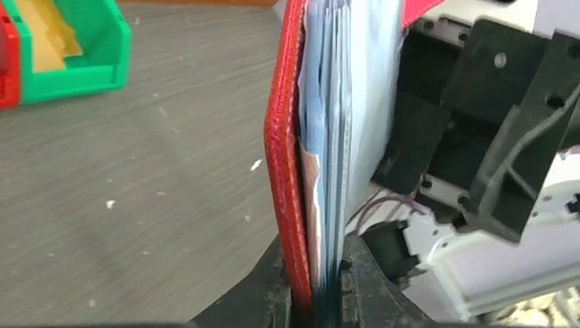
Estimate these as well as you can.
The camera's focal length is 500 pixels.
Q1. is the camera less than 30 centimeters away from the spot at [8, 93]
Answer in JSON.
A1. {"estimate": false}

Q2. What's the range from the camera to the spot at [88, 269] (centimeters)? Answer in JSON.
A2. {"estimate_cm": 48.6}

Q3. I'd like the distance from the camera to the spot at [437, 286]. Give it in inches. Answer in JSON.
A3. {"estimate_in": 36.0}

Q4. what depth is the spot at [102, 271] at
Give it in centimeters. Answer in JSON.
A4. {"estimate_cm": 49.5}

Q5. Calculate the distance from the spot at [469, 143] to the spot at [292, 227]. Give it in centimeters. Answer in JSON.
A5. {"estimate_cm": 16.7}

